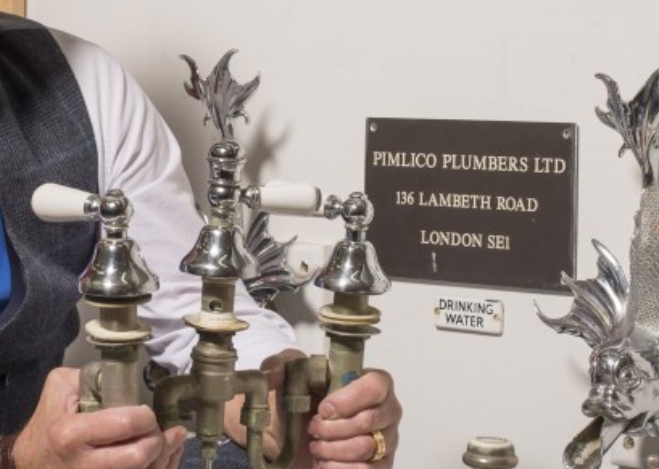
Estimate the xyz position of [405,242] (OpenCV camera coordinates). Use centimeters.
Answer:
(7, 1, 166)

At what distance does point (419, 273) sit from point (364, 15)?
265mm

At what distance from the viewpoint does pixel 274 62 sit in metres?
1.76

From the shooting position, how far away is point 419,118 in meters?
1.65

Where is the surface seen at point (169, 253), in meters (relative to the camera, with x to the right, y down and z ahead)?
(-0.16, 0.02, 1.67)

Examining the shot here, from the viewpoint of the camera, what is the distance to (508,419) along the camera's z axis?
63.7 inches

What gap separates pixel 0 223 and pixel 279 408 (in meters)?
0.41

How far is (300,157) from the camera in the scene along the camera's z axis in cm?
175

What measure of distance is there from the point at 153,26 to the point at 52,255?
37cm

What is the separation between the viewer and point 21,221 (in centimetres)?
157

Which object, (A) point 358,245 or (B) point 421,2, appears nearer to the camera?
(A) point 358,245

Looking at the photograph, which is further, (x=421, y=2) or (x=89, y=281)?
(x=421, y=2)

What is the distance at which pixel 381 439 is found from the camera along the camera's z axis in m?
1.32

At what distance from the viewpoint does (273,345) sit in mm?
1529

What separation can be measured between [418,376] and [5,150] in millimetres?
457

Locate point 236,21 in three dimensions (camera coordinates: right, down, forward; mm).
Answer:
(-99, -225, 1788)

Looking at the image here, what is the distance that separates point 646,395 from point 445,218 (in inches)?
11.9

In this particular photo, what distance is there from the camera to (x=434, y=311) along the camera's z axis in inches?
65.1

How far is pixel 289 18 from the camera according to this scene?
174 cm

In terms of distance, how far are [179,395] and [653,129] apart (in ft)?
1.69
